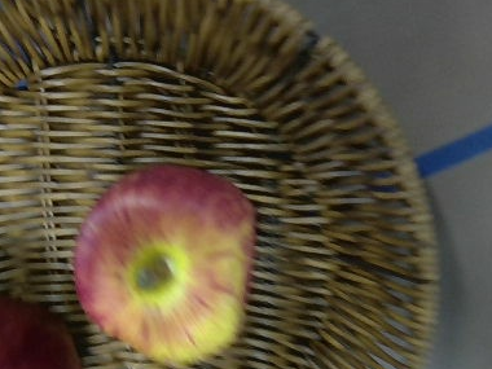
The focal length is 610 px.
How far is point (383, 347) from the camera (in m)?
0.267
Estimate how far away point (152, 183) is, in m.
0.222
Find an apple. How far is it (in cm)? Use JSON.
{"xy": [163, 253], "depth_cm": 21.8}
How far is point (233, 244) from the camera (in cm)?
22.3
